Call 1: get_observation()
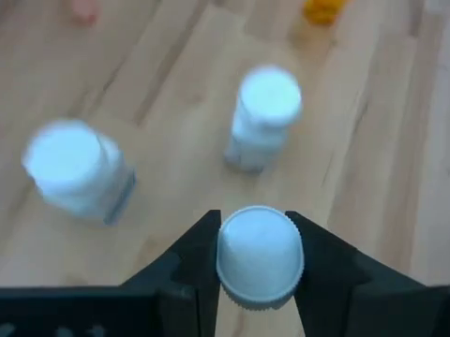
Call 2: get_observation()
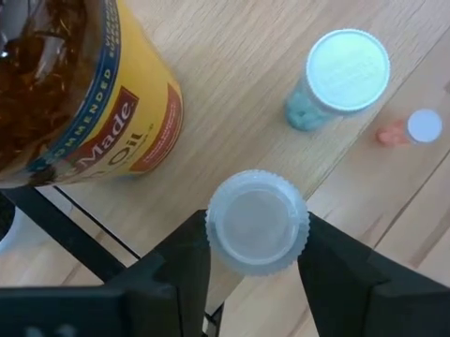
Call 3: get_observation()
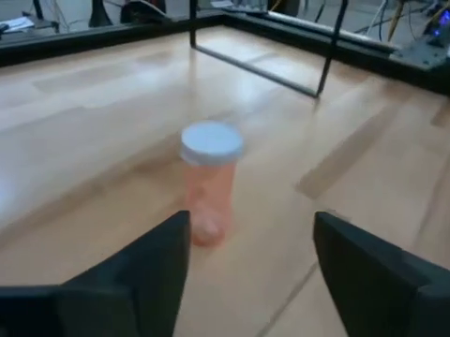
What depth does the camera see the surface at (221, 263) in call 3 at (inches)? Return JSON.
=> {"estimate_in": 6.0}
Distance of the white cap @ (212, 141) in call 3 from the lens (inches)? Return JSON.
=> {"estimate_in": 4.9}
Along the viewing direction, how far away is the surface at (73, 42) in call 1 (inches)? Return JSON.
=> {"estimate_in": 11.0}
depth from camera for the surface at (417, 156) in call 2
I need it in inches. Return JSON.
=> {"estimate_in": 11.4}
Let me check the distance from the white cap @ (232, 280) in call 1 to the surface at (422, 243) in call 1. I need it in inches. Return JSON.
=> {"estimate_in": 9.5}
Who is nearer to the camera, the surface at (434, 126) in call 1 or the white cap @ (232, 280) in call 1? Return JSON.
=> {"estimate": "white cap @ (232, 280) in call 1"}
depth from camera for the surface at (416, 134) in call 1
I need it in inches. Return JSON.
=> {"estimate_in": 11.3}
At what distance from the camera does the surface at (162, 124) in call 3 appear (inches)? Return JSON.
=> {"estimate_in": 10.0}
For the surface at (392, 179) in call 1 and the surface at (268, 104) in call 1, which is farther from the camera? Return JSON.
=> {"estimate": "surface at (392, 179) in call 1"}
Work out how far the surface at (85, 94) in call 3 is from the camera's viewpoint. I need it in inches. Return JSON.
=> {"estimate_in": 11.2}
